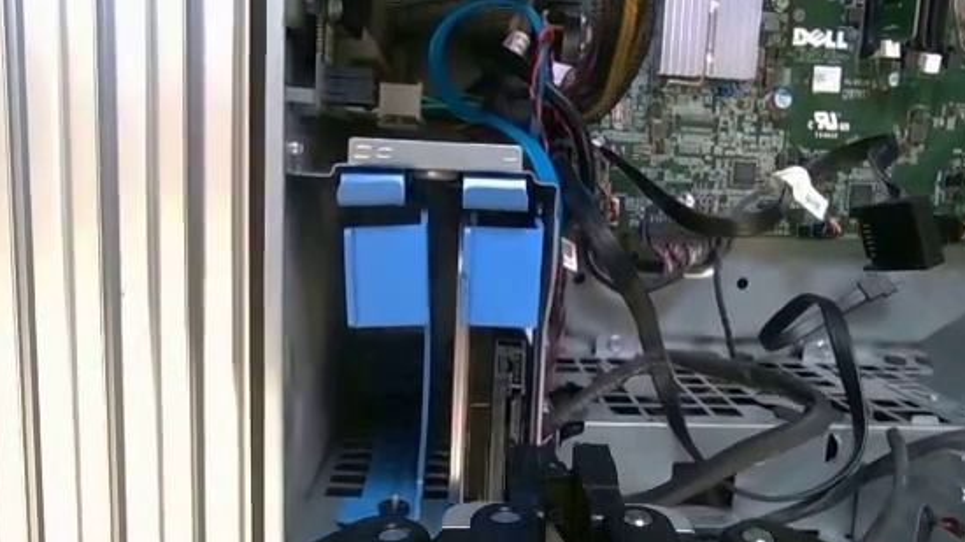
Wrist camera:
the depth move for the black connector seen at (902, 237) to reach the silver finned heatsink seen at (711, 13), relative to the camera, is farther
To sit at the horizontal centre of the frame, the black connector should move left.
Toward the silver finned heatsink, the black connector must move in the image in this vertical direction: up.
